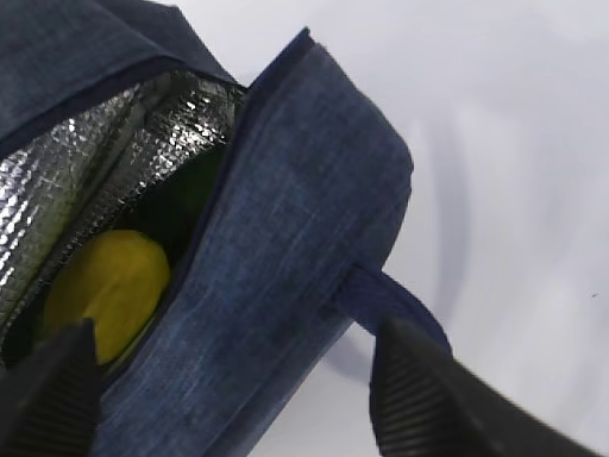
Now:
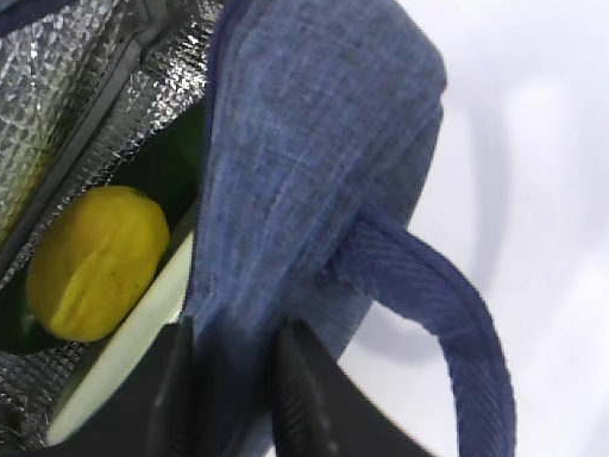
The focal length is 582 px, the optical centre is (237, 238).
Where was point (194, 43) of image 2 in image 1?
[192, 108]
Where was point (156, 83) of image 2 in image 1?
[157, 140]
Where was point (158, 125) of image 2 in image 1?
[159, 176]
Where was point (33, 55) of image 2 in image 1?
[71, 129]
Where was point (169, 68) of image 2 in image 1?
[169, 128]
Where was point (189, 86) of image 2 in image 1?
[186, 143]
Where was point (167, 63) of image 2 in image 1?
[167, 124]
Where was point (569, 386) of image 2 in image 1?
hidden
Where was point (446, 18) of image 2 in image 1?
[408, 93]
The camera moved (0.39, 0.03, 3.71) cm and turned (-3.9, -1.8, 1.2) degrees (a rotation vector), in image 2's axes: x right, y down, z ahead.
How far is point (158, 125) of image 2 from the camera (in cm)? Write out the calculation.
Match in image 1: (159, 176)
Lens distortion: small
With the camera's turn undone = (159, 176) rotated by (3.9, 1.8, -1.2) degrees = (175, 137)
Parallax in x = 175 − 158 = 17 px
Pixels from centre = 175 − 237 = -62 px
Depth = (focal length × move right − pixels from centre × move ahead) ÷ parallax = (582 × 0.39 − (-62) × 3.71) ÷ 17 = (226.98 − (-230.02)) ÷ 17 = 457 ÷ 17 = 26.9 cm
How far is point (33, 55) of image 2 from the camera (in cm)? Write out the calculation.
Match in image 1: (71, 129)
Lens distortion: small
With the camera's turn undone = (71, 129) rotated by (3.9, 1.8, -1.2) degrees = (86, 92)
Parallax in x = 86 − 33 = 53 px
Pixels from centre = 86 − 237 = -151 px
Depth = (focal length × move right − pixels from centre × move ahead) ÷ parallax = (582 × 0.39 − (-151) × 3.71) ÷ 53 = (226.98 − (-560.21)) ÷ 53 = 787.19 ÷ 53 = 14.9 cm
